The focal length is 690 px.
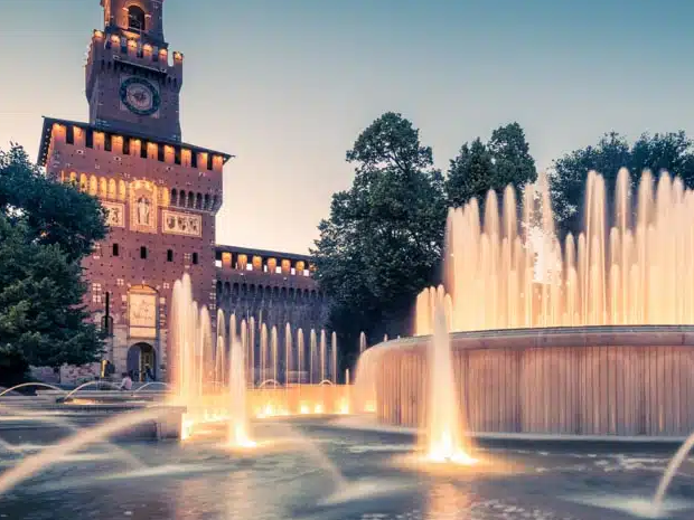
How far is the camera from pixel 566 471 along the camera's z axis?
8848mm

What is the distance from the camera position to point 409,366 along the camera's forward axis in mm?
15618

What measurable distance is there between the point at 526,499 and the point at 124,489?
440 cm

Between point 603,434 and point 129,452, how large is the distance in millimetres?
8308

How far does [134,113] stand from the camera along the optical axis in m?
57.0

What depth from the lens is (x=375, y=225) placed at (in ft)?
115

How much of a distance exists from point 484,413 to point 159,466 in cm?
661

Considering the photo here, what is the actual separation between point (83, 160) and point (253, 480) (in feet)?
153

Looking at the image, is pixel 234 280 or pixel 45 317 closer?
pixel 45 317

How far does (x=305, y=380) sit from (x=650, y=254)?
42.7 metres

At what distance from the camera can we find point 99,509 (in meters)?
6.82

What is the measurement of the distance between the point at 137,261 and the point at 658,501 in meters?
49.9

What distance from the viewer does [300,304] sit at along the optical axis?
6240 cm

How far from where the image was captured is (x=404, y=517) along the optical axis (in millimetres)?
6311

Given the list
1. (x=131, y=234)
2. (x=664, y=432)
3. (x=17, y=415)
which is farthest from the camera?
(x=131, y=234)

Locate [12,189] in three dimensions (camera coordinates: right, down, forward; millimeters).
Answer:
(-17785, -3801, 37761)

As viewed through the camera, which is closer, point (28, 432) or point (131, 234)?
point (28, 432)

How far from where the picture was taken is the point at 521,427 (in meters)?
13.3

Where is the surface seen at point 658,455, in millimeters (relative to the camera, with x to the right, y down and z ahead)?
(4709, 2950, 10294)

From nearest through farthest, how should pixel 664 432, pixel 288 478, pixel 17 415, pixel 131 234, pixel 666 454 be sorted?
pixel 288 478 < pixel 666 454 < pixel 664 432 < pixel 17 415 < pixel 131 234

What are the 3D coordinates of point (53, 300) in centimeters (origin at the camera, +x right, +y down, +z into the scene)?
(-1286, 174, 3116)

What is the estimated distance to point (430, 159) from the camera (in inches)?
1444

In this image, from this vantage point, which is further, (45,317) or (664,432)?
(45,317)
